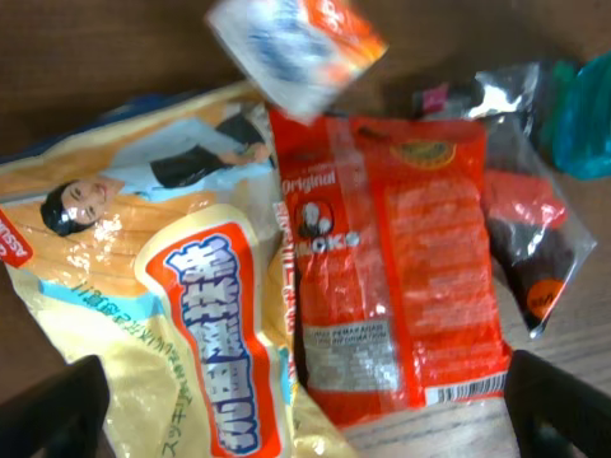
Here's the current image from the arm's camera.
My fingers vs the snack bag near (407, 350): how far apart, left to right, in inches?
right 1.7 in
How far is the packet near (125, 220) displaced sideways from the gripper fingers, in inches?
left 2.5 in
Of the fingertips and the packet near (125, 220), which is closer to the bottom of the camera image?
the fingertips
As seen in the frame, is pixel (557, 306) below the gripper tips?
no
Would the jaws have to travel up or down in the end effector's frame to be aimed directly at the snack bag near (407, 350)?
down
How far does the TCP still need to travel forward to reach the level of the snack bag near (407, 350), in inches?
2.6 in
